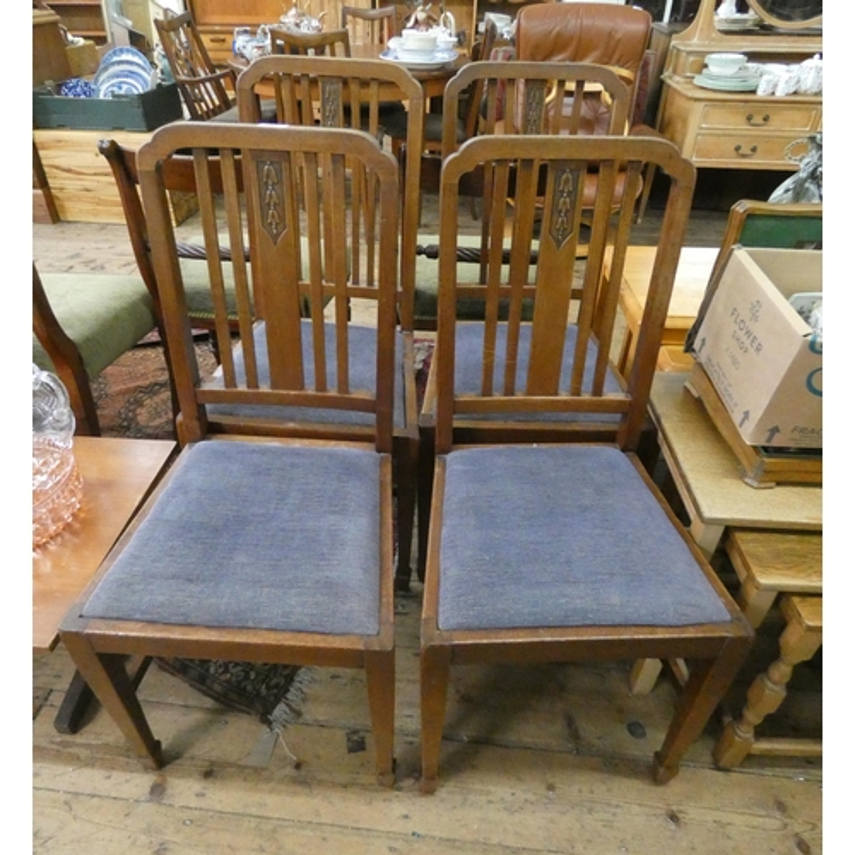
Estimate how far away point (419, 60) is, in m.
2.727
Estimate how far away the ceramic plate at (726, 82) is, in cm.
295.3
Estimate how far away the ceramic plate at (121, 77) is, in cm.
317.0
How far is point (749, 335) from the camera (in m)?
0.981
